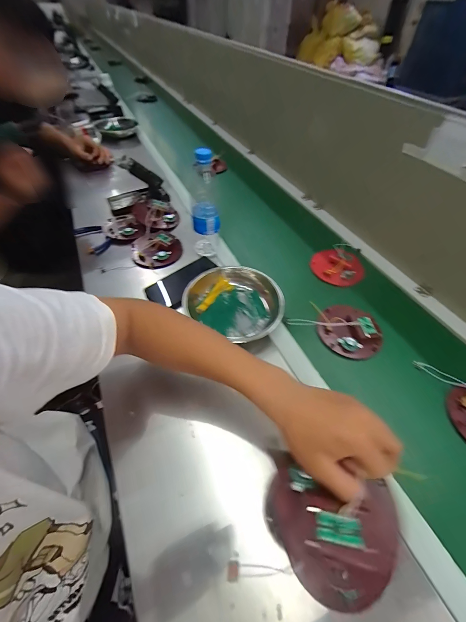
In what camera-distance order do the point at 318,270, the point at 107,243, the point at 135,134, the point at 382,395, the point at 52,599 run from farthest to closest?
the point at 135,134 → the point at 382,395 → the point at 107,243 → the point at 318,270 → the point at 52,599

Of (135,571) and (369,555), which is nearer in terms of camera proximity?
(369,555)

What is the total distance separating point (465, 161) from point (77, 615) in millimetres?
877

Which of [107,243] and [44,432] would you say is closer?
[44,432]

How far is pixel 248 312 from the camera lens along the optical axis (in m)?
0.525

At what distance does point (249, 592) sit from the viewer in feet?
0.973

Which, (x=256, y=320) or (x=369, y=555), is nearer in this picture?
(x=369, y=555)

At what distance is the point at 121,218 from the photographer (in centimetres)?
71.6

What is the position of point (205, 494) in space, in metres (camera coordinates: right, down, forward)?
(-0.077, 0.509, 0.752)

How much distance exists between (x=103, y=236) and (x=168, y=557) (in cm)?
82.5

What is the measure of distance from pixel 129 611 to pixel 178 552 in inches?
11.95

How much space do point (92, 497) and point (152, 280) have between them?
1.300 feet

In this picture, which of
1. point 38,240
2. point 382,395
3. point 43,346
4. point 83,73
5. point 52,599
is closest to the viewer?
point 43,346

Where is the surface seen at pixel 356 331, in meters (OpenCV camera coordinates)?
(0.233, 0.036, 0.485)

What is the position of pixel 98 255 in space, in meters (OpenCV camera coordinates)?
(-0.335, -0.143, 0.663)

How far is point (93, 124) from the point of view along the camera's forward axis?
3.827 feet

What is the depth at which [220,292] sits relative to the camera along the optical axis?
0.547 m

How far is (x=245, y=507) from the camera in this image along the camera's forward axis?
721 millimetres

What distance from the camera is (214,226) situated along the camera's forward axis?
57.7 centimetres

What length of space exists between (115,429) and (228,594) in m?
0.329

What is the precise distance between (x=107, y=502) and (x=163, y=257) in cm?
46.7

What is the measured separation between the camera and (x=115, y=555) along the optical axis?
45.9cm

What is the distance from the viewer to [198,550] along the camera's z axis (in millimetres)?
677
